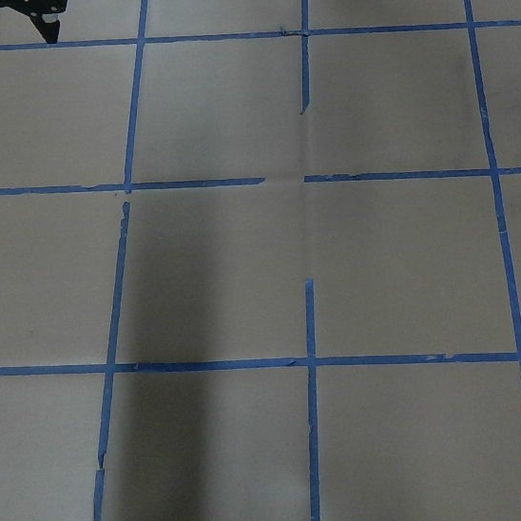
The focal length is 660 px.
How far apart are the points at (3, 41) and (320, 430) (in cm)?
72.9
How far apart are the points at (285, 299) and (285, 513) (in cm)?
23.7
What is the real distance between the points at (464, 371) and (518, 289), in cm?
12.3
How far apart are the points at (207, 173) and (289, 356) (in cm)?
27.0
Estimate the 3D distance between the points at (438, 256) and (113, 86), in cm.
51.5
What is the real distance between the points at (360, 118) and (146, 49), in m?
0.337
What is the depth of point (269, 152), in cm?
90.3
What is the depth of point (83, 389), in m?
0.788
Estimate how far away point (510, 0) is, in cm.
98.6
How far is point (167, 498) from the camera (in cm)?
73.4
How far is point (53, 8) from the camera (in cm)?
48.4
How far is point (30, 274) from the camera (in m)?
0.853
